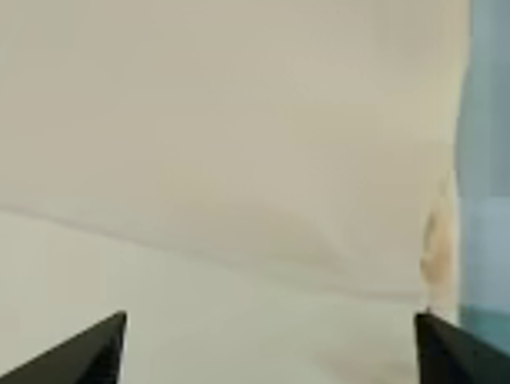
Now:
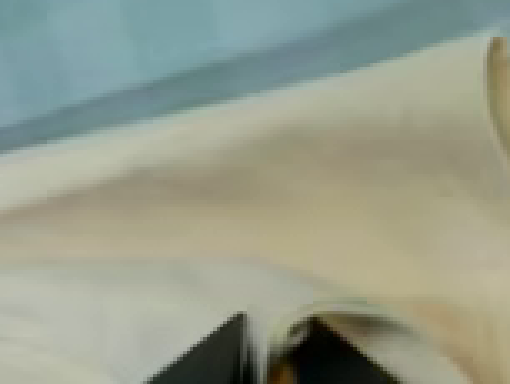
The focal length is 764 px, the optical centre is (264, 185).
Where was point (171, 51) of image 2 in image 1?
out of view
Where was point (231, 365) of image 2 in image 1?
on the gripper
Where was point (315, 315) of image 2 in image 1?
moved
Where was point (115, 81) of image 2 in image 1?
out of view
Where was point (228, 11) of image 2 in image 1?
out of view
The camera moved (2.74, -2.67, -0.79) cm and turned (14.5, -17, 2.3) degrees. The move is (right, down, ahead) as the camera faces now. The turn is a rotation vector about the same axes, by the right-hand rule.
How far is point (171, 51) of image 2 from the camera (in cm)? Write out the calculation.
In image 1: out of view, so can't triangulate
Depth ≈ 25.1 cm
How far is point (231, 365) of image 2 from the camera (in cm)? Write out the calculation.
In image 1: it moves with the camera, so can't triangulate
Depth ≈ 16.0 cm
